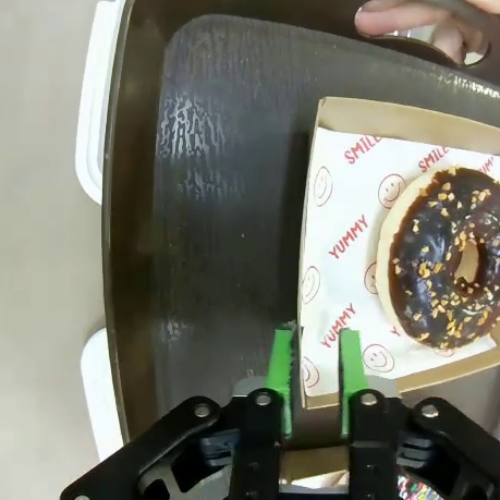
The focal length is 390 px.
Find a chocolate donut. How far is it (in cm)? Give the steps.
Pixel: (458, 206)
Edge pixels: (434, 347), (465, 168)
Span in the image = √((465 − 434)² + (347 − 168)²) = 182 px
Real span ≈ 8.7 cm
Depth = focal length × real span ÷ span in the image = 390 × 8.7 ÷ 182 = 18.6 cm
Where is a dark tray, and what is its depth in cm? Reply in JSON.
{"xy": [228, 61], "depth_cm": 16.2}
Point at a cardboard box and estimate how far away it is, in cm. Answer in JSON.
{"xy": [351, 116], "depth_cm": 16.3}
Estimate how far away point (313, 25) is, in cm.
17.0
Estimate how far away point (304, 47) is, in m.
0.173
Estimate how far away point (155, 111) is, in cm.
15.2
